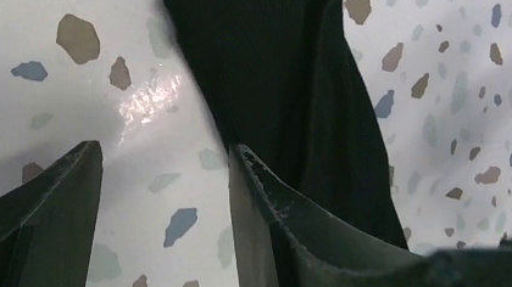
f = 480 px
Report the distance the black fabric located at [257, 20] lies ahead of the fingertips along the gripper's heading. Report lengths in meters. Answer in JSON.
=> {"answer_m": 0.073}
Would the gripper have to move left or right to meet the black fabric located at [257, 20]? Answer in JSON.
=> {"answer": "right"}
